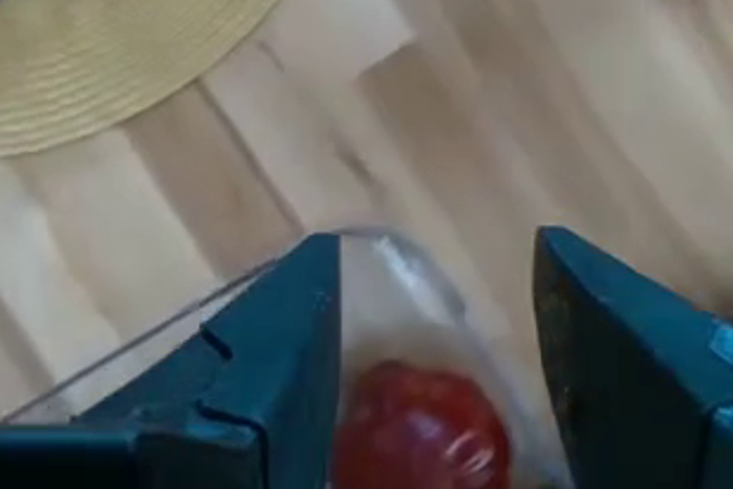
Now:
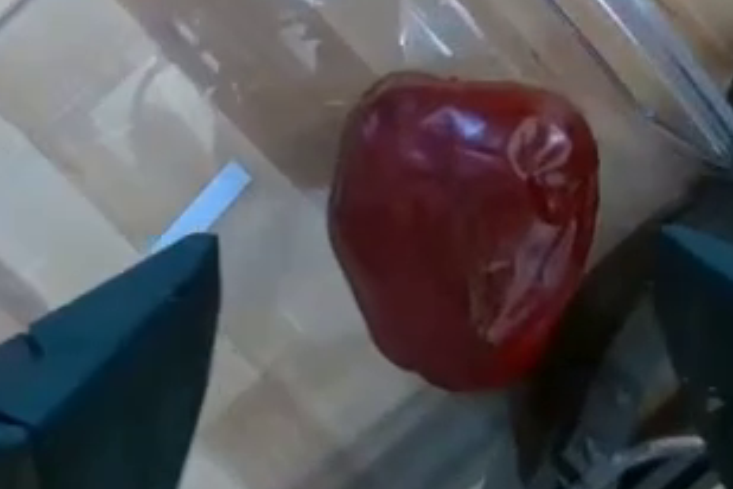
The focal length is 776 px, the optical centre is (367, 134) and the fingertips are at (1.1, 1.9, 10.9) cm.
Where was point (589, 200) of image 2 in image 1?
out of view
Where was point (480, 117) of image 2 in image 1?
[435, 424]
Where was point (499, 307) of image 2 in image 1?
out of view
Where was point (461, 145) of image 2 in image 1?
[419, 444]
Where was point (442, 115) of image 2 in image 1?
[411, 419]
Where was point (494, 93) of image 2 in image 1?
[447, 411]
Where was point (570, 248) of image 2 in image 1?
out of view
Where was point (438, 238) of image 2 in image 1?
out of view
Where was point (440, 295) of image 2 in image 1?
out of view
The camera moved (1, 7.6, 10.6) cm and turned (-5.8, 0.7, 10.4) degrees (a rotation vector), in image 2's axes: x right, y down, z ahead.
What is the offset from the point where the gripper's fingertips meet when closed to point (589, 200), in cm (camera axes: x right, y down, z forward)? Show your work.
In image 1: out of view, so can't triangulate
Depth ≈ 18.9 cm
Right of the camera = (x - centre x) × depth / focal length = (589 - 367) × 18.9 / 776 = 5.4 cm
Down from the camera = (y - centre y) × depth / focal length = (200 - 134) × 18.9 / 776 = 1.6 cm
Offset = (right, down, depth) - fingertips = (5.4, 1.6, 18.9) - (1.1, 1.9, 10.9) = (4.3, -0.3, 8.0) cm
Between the fingers? no
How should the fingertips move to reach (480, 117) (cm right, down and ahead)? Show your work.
In image 1: (435, 424)
Lens distortion: small
Without the rotation = (435, 424) rotated by (5.8, -0.7, -10.4) degrees = (466, 322)
Shift in y = 322 - 117 = 205 px
Pixels from centre = 322 - 134 = 188 px
Depth = (focal length × move down - pixels from centre × move ahead) / shift = (776 × 7.6 - 188 × 10.6) / 205 = (5897.6 - 1992.8) / 205 = 3904.8 / 205 = 19.0 cm
Right of the camera = (x - centre x) × depth / focal length = (480 - 367) × 19.0 / 776 = 2.8 cm
Down from the camera = (y - centre y) × depth / focal length = (117 - 134) × 19.0 / 776 = -0.4 cm
Offset = (right, down, depth) - fingertips = (2.8, -0.4, 19.0) - (1.1, 1.9, 10.9) = (1.7, -2.3, 8.1) cm
Between the fingers? no
